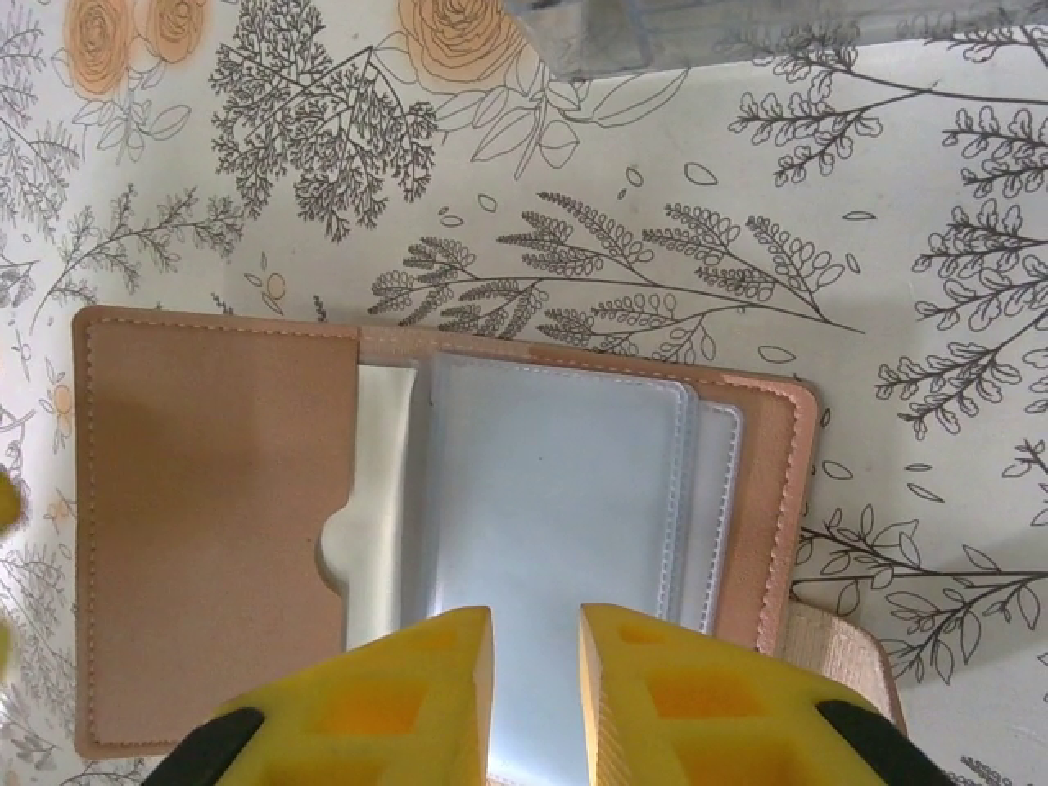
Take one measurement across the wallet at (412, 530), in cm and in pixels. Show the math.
Real size ~ 14.9 cm
Edges: (78, 532), (799, 529)
Size in pixels = sqrt((799 - 78)**2 + (532 - 529)**2) = 721 px
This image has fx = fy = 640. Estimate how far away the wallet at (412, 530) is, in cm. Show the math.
Distance from the camera = focal length * real size / size in pixels = 640 * 14.9 / 721 = 13.2 cm
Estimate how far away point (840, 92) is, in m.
0.109
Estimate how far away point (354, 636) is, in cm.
15.4
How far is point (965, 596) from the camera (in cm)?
10.7
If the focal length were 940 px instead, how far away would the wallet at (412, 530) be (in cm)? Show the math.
Distance from the camera = focal length * real size / size in pixels = 940 * 14.9 / 721 = 19.4 cm
